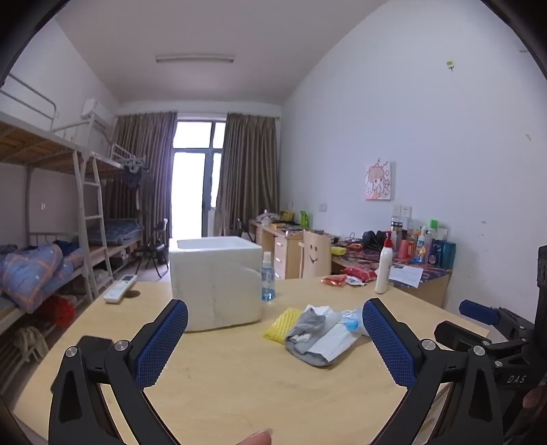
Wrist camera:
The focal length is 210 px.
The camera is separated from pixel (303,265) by 150 cm.
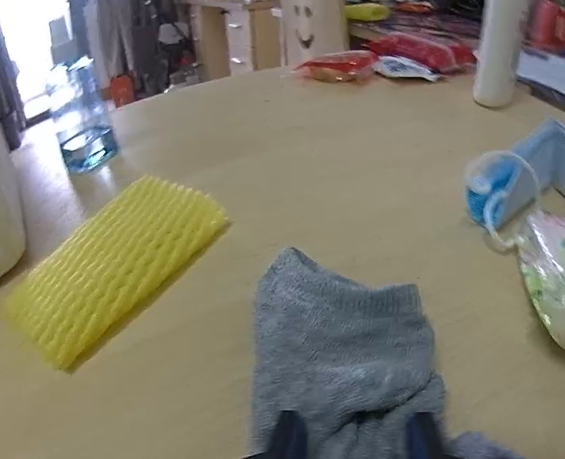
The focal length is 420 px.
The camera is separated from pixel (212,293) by 18 cm.
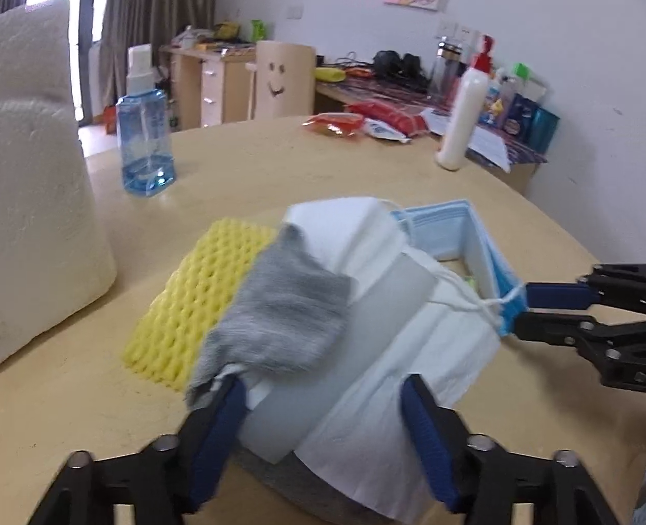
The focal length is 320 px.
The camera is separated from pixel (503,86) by 77 cm.
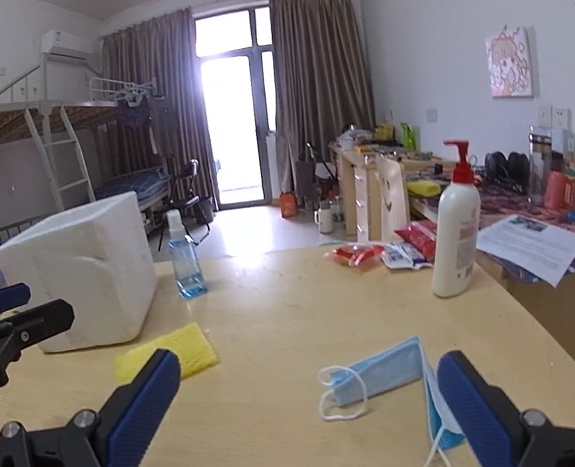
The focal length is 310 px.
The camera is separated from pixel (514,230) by 53 cm.
